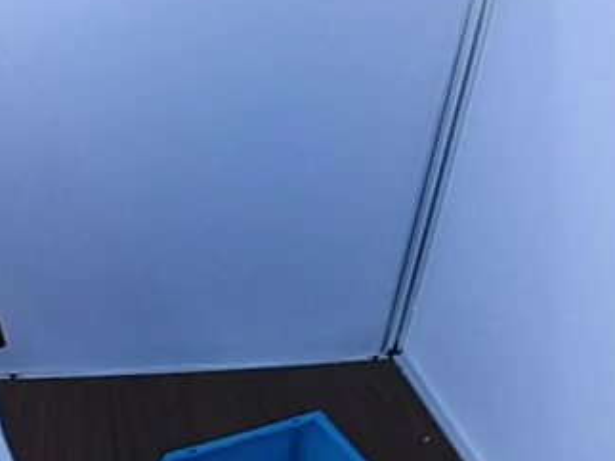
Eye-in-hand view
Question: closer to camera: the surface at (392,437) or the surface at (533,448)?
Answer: The surface at (533,448).

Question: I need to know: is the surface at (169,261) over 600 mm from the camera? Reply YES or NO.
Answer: YES.

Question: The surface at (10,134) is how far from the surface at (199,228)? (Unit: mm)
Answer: About 306 mm.

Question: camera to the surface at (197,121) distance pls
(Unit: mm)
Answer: About 871 mm.

